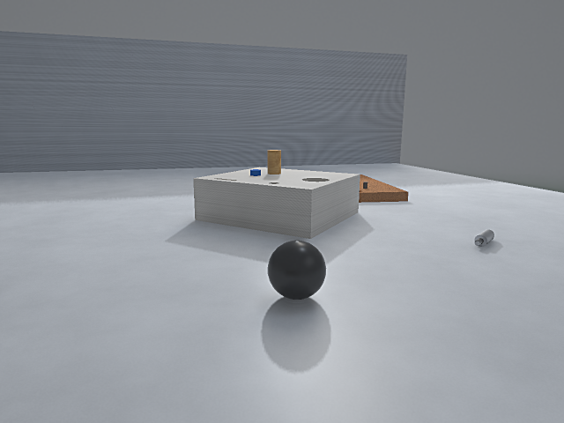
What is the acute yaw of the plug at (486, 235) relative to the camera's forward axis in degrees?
40

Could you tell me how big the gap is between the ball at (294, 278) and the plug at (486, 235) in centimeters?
18

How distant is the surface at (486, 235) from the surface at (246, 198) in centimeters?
24

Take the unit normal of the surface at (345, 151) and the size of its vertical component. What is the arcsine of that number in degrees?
0

